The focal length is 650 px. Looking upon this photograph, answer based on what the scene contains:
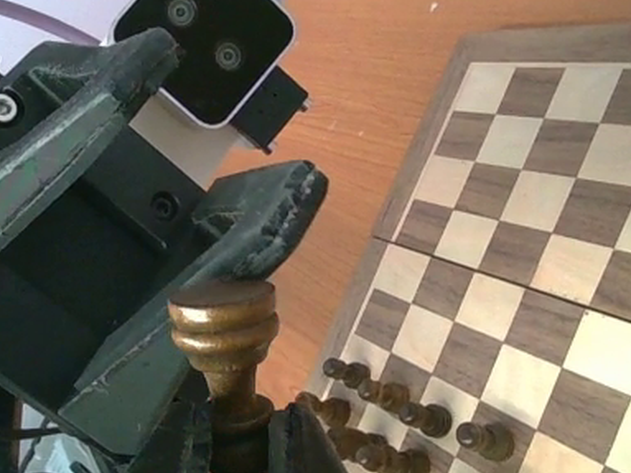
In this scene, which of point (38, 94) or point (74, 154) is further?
point (38, 94)

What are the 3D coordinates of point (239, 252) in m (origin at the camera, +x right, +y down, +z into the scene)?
(-0.012, 0.002, 0.099)

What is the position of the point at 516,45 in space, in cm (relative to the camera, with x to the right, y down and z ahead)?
(11.6, -11.1, 38.6)

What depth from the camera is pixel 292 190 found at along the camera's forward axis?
98mm

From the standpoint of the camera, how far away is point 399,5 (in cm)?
51.7

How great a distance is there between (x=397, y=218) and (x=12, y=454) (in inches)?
9.91

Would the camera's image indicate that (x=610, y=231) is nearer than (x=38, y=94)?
No

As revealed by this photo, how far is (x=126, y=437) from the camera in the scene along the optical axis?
0.439 feet

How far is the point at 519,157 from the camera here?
356 millimetres

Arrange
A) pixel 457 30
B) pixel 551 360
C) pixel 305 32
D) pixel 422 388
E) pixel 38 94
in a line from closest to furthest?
pixel 38 94, pixel 551 360, pixel 422 388, pixel 457 30, pixel 305 32

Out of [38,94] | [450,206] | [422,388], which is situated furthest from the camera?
[450,206]

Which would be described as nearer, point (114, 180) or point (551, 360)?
point (114, 180)

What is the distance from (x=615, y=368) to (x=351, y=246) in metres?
0.204

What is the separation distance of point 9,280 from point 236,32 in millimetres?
92

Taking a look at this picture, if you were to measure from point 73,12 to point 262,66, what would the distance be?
50.5 cm

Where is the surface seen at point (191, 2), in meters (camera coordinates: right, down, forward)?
(-0.034, -0.065, 0.172)

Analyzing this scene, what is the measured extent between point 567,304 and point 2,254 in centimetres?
25.2

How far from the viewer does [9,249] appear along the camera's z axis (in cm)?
14.2

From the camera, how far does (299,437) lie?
0.078m

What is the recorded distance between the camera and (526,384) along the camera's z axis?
1.015ft

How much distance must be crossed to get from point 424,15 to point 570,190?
220 millimetres

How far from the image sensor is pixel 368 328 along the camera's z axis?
388mm

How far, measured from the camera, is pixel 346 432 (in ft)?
1.091
